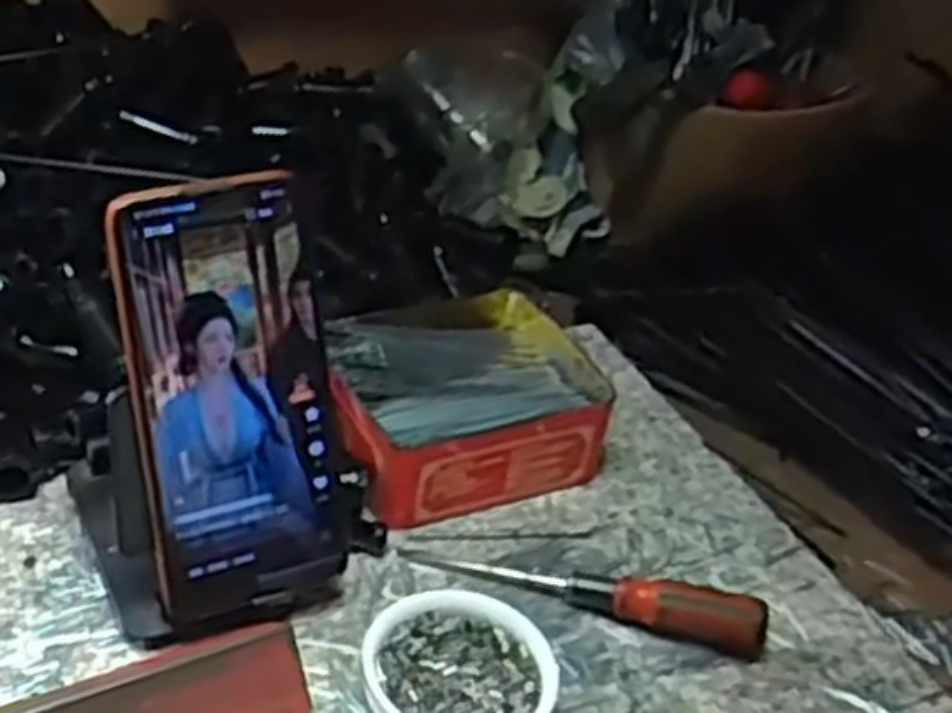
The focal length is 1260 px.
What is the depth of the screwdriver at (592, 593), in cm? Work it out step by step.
Opposite edges: (396, 551), (761, 654)
Real span across the line of sight ≈ 15.9 cm
Apparent span = sqrt((761 - 396)^2 + (654 - 551)^2) = 379 px
Depth = focal length * real span / apparent span = 1260 * 15.9 / 379 = 52.9 cm
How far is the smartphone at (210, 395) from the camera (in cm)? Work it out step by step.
Opposite edges: (193, 182), (257, 605)
Real span across the line of sight ≈ 16.4 cm
Apparent span = sqrt((257 - 193)^2 + (605 - 182)^2) = 428 px
Depth = focal length * real span / apparent span = 1260 * 16.4 / 428 = 48.3 cm
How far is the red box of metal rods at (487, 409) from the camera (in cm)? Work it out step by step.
Opposite edges: (343, 445), (609, 378)
Real span across the line of sight ≈ 13.2 cm
Apparent span = sqrt((609 - 343)^2 + (445 - 378)^2) = 274 px
Depth = focal length * real span / apparent span = 1260 * 13.2 / 274 = 60.7 cm
